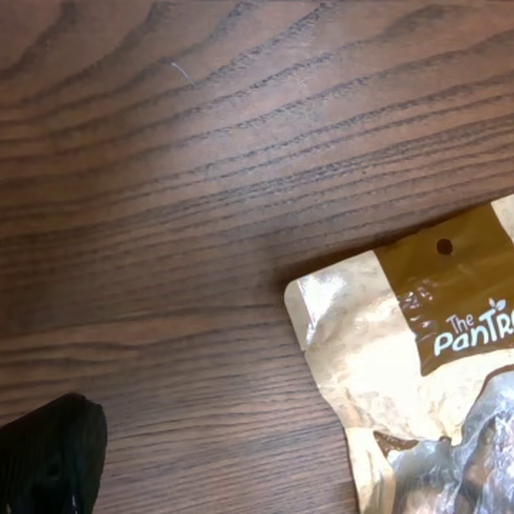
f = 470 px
Which direction, left or right, aligns the end effector with the packet? -> Right, that's it.
Please tell me the depth of the packet as seen from the camera. -> Close to 192 millimetres.
